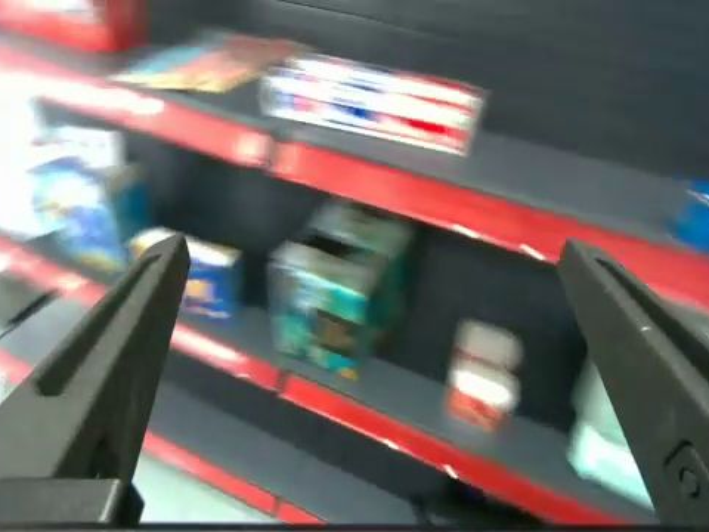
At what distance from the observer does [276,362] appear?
0.73 m

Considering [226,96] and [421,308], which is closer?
[226,96]

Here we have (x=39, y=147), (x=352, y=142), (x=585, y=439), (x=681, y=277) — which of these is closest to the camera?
(x=681, y=277)

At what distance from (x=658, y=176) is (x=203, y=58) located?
54.7 centimetres

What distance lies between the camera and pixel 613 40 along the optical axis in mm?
609

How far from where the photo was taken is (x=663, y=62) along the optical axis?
0.60 metres

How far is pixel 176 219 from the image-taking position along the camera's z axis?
103.9cm

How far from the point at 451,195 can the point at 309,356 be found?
1.246ft

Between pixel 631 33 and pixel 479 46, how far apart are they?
0.18 meters

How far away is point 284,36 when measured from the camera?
736 millimetres

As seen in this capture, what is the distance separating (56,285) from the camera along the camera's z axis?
84.0 centimetres

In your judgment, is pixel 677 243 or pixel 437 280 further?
pixel 437 280

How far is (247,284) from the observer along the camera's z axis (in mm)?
858

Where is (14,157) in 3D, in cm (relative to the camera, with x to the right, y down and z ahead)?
(-60.1, -19.2, 83.7)

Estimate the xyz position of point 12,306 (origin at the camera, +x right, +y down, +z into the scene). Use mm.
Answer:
(-944, 112, 1304)

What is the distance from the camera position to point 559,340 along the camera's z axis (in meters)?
0.83

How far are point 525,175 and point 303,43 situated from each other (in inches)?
16.61

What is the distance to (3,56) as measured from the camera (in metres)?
0.61

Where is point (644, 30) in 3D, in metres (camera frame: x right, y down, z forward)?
(0.348, -0.283, 0.593)

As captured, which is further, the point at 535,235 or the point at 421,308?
the point at 421,308

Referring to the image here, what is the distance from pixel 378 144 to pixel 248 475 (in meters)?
0.72

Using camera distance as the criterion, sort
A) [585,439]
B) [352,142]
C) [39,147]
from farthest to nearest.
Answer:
[39,147] → [585,439] → [352,142]

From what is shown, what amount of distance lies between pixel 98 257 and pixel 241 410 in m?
0.43
